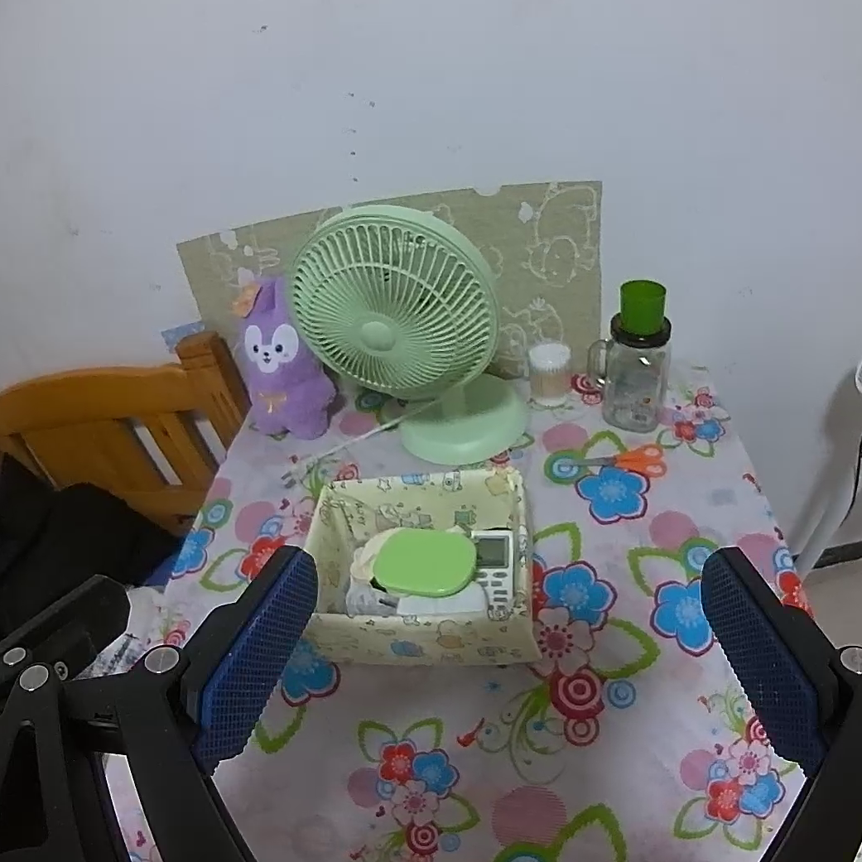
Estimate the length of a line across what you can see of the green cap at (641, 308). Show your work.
True size ≈ 6.4 cm
Opposite edges: (641, 336), (643, 280)
Size in the image = sqrt((643 - 641)^2 + (336 - 280)^2) = 56 px
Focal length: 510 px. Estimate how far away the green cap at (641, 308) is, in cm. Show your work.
Distance = focal length * true size / size in the image = 510 * 6.4 / 56 = 58.3 cm
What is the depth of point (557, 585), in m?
0.48
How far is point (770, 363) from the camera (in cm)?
75.3
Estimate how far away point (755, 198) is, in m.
0.58
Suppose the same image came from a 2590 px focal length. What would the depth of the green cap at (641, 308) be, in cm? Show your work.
Distance = focal length * true size / size in the image = 2590 * 6.4 / 56 = 296.0 cm
